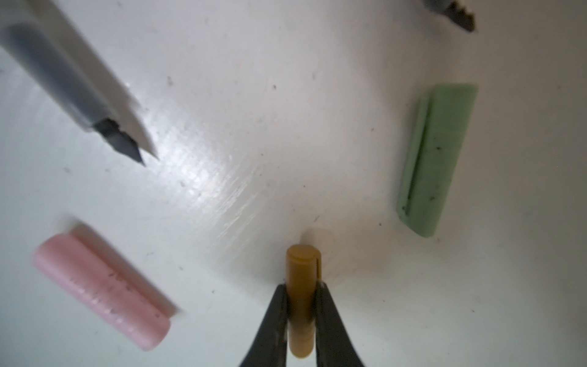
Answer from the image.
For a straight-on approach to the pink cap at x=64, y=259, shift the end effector 0.085 m to the left and 0.029 m up.
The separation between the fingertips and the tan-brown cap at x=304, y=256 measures 0.025 m.
